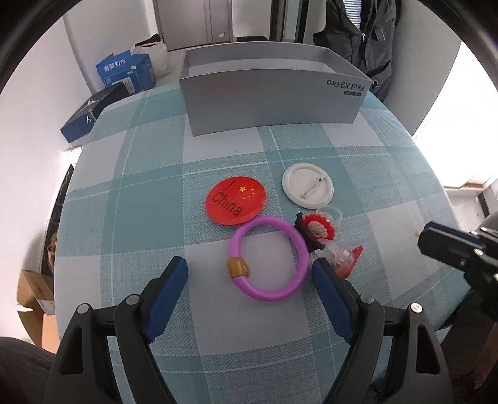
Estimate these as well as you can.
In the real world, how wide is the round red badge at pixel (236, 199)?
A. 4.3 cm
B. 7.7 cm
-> A
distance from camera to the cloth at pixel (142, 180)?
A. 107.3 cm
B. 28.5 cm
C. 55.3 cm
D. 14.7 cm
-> D
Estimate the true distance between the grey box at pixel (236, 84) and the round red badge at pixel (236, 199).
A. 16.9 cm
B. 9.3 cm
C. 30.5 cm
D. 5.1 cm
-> B
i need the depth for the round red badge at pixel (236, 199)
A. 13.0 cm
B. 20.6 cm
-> A
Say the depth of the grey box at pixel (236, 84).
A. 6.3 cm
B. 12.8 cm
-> B
